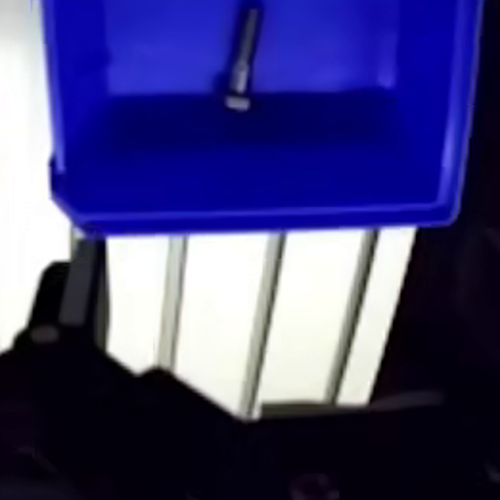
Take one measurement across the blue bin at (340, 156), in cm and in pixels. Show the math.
Actual span ≈ 17.1 cm
Opposite edges: (49, 96), (473, 85)
Span in the image = √((473 − 49)² + (96 − 85)²) = 424 px
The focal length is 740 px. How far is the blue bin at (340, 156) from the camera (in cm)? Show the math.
Depth = focal length × actual span ÷ span in the image = 740 × 17.1 ÷ 424 = 29.8 cm
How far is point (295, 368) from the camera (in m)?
0.406
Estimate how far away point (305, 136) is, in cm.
33.3
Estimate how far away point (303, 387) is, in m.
0.411
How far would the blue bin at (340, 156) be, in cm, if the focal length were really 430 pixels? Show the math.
Depth = focal length × actual span ÷ span in the image = 430 × 17.1 ÷ 424 = 17.3 cm
